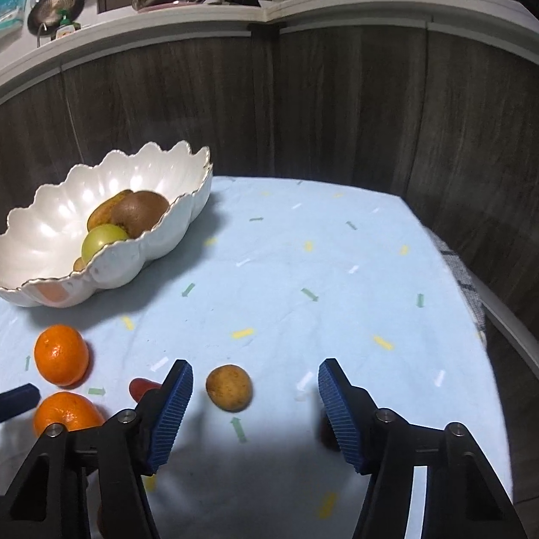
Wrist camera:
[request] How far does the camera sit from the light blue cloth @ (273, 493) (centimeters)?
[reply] ~10.8 centimeters
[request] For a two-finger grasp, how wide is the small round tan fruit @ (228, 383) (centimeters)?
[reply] ~2.4 centimeters
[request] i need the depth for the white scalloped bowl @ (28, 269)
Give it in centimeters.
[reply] ~22.1 centimeters
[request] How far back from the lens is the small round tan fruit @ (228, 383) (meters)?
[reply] ~0.133 meters
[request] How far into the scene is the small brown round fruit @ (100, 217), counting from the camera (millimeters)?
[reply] ~226 millimeters
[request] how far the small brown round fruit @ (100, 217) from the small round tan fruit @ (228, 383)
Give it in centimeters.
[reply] ~21.2 centimeters
